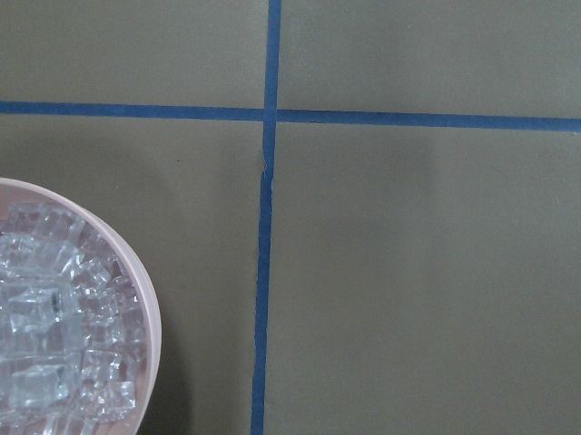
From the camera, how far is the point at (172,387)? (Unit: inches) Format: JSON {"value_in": 13.0}
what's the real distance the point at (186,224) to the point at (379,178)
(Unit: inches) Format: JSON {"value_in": 6.2}
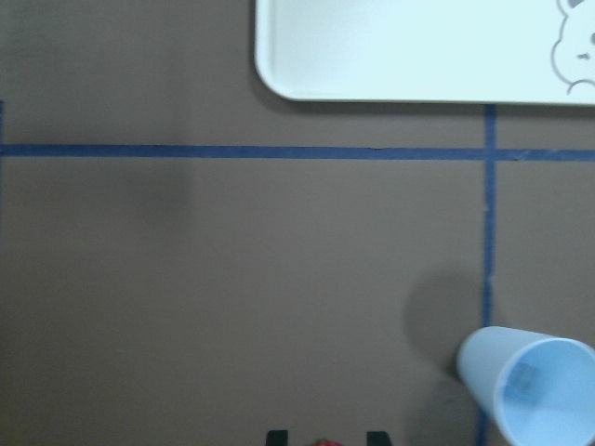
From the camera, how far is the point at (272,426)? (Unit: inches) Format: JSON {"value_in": 13.6}
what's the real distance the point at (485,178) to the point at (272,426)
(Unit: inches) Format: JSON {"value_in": 10.5}
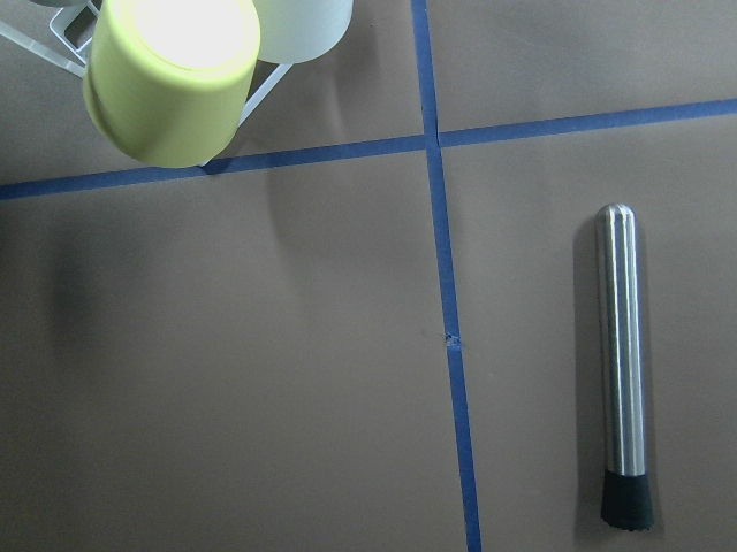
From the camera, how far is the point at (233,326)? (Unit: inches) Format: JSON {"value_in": 14.3}
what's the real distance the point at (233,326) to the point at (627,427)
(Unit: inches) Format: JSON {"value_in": 10.5}
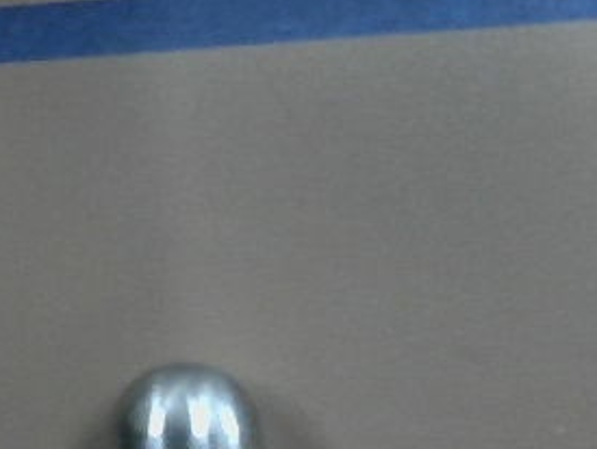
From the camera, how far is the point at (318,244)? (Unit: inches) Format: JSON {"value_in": 6.6}
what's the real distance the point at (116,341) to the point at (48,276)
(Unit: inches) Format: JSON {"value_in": 0.6}
